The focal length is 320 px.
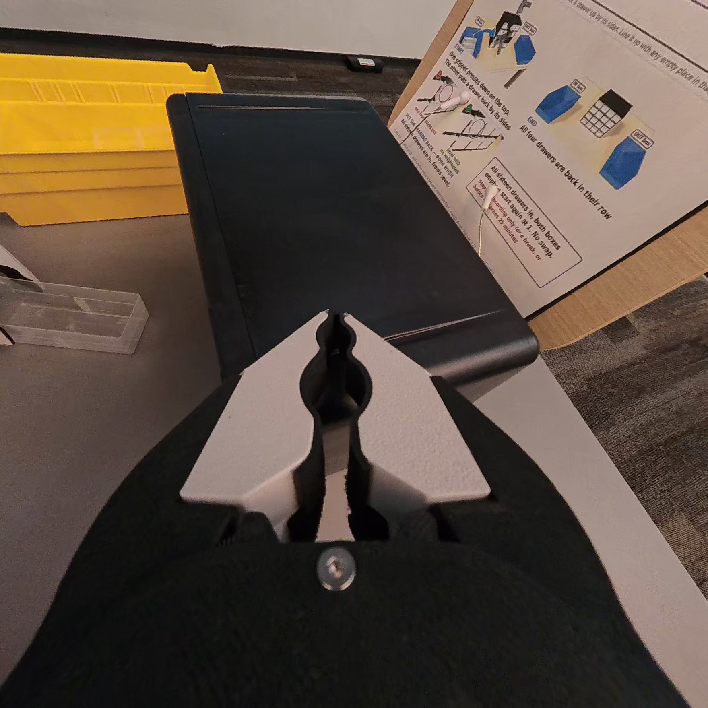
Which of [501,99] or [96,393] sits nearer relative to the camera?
[501,99]

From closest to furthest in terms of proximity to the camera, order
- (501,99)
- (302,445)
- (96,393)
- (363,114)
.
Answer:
1. (302,445)
2. (363,114)
3. (501,99)
4. (96,393)

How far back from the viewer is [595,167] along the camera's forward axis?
0.23 metres

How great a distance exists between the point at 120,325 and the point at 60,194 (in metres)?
0.18

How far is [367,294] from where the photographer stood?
0.17 m

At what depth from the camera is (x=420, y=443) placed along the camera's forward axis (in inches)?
3.01

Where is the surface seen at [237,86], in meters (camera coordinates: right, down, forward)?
(-0.763, -1.750, 2.024)

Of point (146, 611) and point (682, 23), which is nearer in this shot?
point (146, 611)

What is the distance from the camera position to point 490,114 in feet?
0.96

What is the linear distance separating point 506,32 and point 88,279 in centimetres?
49.7

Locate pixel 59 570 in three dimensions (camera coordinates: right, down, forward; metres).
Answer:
(-0.231, 0.169, 0.251)

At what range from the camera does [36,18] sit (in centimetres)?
174.1

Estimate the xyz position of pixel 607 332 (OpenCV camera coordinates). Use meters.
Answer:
(1.201, -0.108, 1.587)

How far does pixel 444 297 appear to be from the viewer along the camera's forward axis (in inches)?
7.08

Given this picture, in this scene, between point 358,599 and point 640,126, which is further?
point 640,126

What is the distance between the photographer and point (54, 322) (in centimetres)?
33.7

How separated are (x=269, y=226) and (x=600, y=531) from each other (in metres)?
0.44

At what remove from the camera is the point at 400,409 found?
0.09 meters

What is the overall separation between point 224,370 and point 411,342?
8.8 cm

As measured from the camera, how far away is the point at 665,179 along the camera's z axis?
0.21 metres

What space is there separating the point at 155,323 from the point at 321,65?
3.02 m

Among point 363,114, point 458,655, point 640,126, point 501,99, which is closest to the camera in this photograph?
point 458,655

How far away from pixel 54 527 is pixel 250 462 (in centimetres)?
31.7
